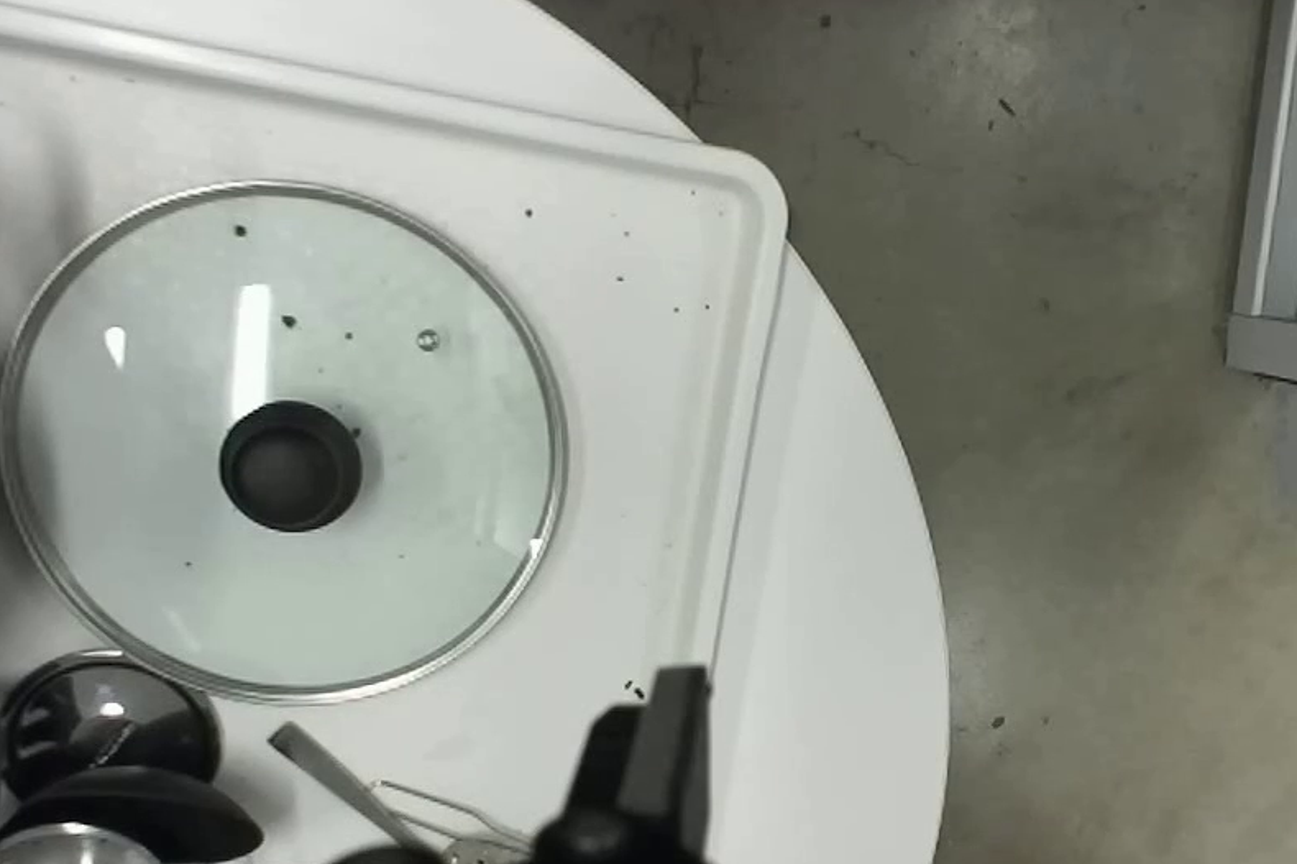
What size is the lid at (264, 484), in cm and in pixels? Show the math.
Physical size ≈ 24.2 cm
Edge pixels: (191, 681), (371, 202)
Size in the image = √((371 − 191)² + (681 − 202)²) = 512 px
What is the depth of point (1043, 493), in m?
1.353
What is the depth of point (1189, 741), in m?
1.486
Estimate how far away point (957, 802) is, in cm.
143.3
